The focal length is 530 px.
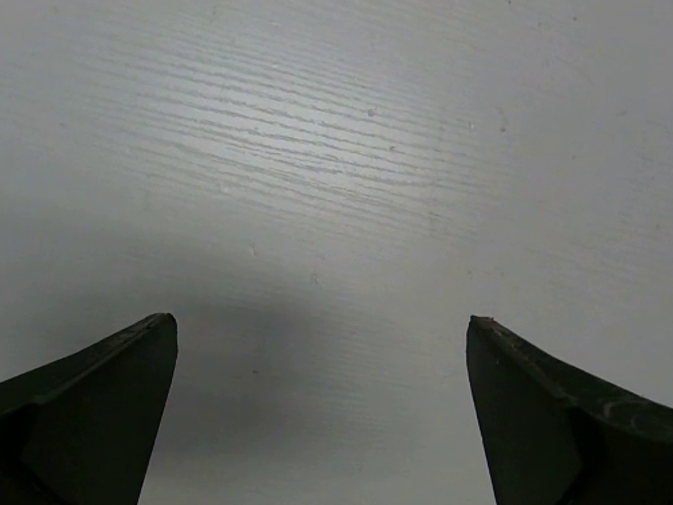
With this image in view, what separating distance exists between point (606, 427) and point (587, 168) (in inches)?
9.24

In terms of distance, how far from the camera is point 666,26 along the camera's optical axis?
0.28m

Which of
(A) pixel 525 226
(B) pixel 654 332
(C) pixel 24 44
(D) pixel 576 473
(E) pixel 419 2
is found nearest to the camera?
(D) pixel 576 473

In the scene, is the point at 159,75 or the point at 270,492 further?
the point at 270,492

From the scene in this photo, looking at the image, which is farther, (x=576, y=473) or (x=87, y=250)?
(x=87, y=250)

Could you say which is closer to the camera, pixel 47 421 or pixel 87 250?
pixel 47 421

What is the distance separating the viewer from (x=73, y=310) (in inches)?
9.02

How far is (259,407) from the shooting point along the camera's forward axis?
0.25 meters

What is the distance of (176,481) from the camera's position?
246 millimetres

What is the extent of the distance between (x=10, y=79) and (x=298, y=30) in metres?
0.12

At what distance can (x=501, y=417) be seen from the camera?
0.12 metres

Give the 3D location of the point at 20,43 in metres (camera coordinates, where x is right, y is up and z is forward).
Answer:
(-0.128, 0.085, 0.215)

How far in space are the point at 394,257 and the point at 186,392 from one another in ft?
0.39

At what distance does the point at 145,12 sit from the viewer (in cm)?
22.3

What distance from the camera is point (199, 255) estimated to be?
23.8cm

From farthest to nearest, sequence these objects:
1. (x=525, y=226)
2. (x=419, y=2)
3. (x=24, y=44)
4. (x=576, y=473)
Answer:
(x=525, y=226) > (x=419, y=2) > (x=24, y=44) > (x=576, y=473)

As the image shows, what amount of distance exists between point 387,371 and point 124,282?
13.2 centimetres

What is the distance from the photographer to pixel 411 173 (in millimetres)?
255

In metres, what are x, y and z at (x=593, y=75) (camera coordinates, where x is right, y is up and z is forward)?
(0.131, 0.090, 0.270)

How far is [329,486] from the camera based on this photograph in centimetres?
26.3

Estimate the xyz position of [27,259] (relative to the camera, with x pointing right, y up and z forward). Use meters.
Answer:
(-0.132, -0.003, 0.223)

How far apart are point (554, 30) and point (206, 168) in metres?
0.18
